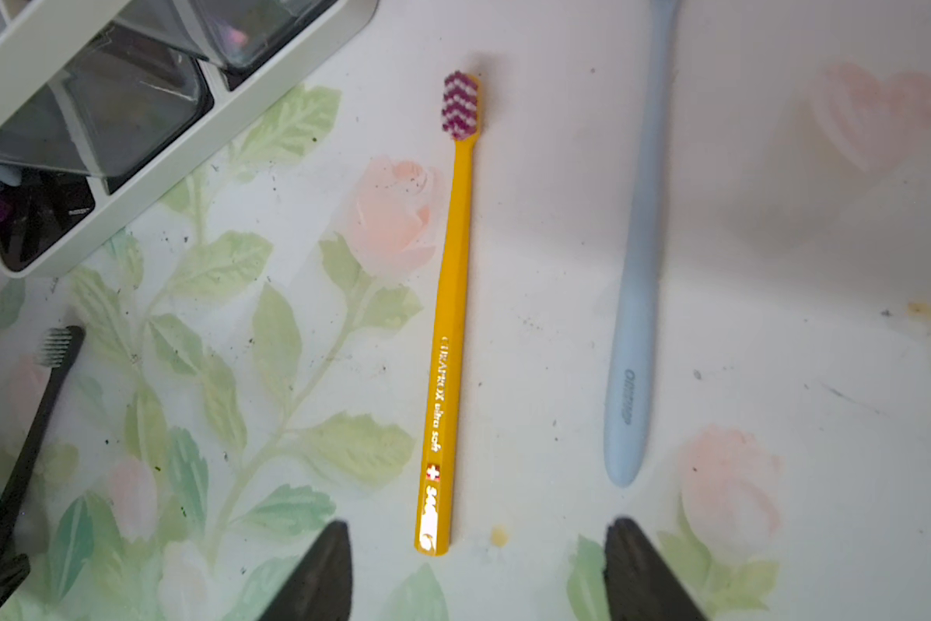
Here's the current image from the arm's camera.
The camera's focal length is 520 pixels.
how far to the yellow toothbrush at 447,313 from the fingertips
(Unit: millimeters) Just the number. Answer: 117
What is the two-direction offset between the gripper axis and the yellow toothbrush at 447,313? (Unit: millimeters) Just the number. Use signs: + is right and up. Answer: [-14, -29]
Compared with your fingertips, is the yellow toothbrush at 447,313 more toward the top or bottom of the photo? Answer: Top
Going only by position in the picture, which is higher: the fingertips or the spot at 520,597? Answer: The fingertips
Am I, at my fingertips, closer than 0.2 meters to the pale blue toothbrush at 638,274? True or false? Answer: True
